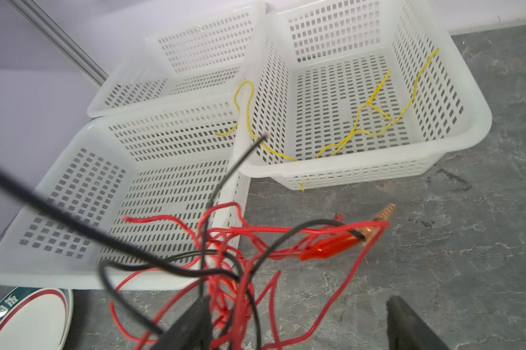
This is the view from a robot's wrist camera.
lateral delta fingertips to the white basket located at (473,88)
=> 17.7 centimeters to the right.
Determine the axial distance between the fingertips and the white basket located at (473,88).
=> Approx. 18.8 centimeters.
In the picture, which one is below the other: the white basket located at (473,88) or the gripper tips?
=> The gripper tips.
